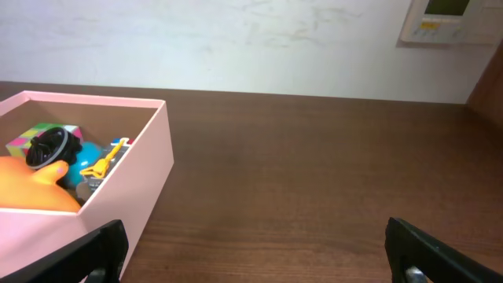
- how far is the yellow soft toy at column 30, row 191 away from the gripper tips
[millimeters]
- Distance is 250 millimeters.
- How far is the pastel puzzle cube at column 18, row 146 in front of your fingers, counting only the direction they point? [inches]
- Close to 7.8 inches.
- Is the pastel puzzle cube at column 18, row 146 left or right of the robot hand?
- Should be left.
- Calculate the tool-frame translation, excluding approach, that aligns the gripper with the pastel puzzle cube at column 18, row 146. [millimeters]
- It's 277 millimeters left and 61 millimeters down in the gripper's frame.
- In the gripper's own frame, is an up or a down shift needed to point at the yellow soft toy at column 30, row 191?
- To aim directly at the yellow soft toy at column 30, row 191, the end effector must shift, in its own frame, down.
